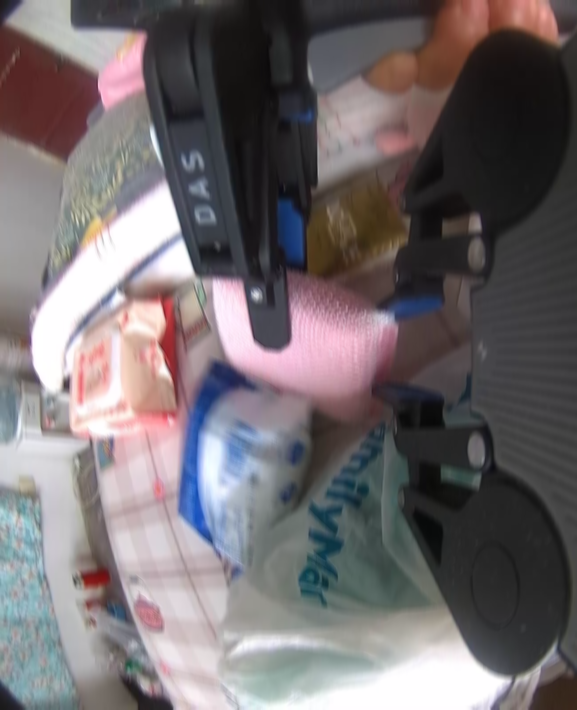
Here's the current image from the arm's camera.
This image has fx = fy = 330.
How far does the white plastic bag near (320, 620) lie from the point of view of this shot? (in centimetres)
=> 9.3 cm
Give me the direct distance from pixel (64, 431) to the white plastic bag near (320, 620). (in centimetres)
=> 155.7 cm
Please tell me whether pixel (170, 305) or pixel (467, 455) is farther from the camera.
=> pixel (170, 305)
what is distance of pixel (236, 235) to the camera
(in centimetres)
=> 8.1 cm
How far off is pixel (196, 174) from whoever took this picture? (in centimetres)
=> 6.7 cm
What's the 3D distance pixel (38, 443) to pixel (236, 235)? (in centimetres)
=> 160.1 cm
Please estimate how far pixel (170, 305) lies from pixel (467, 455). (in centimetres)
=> 28.9 cm
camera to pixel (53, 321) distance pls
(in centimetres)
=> 33.3 cm
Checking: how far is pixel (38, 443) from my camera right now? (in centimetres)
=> 108.6 cm
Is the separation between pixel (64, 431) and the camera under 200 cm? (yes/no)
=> yes
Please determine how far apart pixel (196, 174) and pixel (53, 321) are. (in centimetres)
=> 39.6 cm
